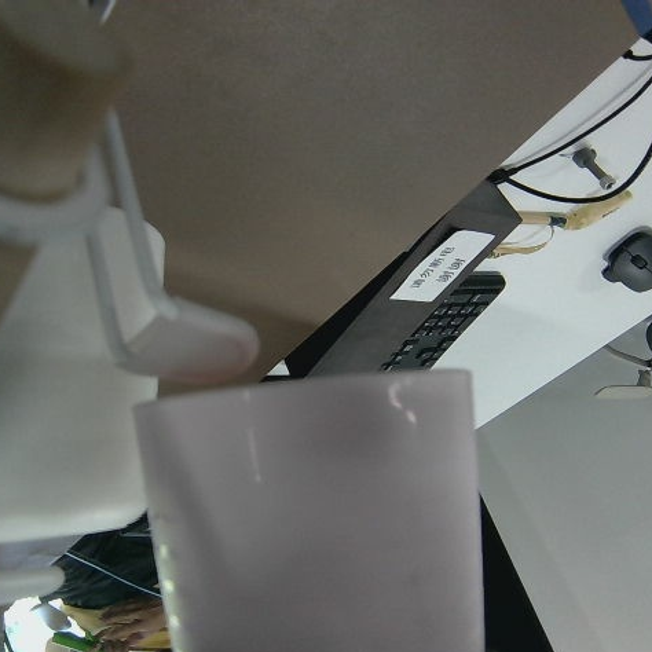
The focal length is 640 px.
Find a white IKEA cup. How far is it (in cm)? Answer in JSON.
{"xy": [314, 502], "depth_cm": 10.7}
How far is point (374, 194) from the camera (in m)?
0.349
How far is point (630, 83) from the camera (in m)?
0.501
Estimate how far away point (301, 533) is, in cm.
10.8
